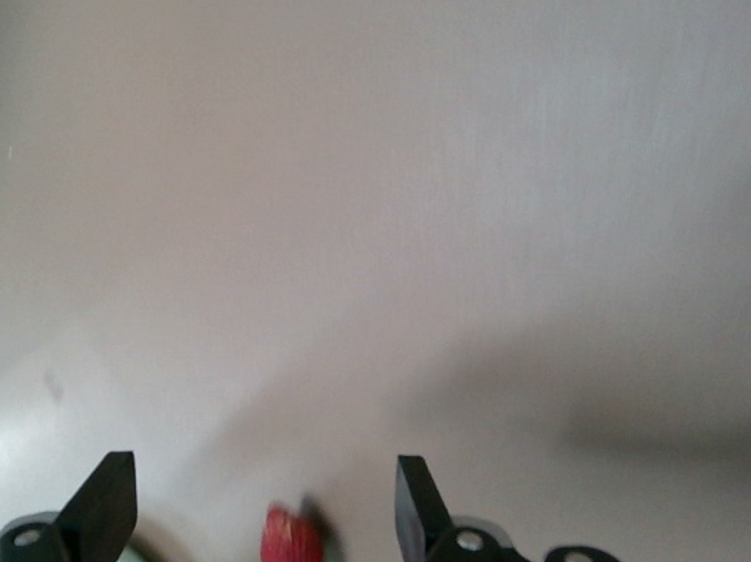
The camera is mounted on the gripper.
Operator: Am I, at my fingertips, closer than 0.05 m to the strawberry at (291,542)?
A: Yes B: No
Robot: B
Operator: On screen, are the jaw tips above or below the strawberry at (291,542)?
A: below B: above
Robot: B
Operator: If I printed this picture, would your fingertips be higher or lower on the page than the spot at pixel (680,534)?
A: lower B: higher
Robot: B
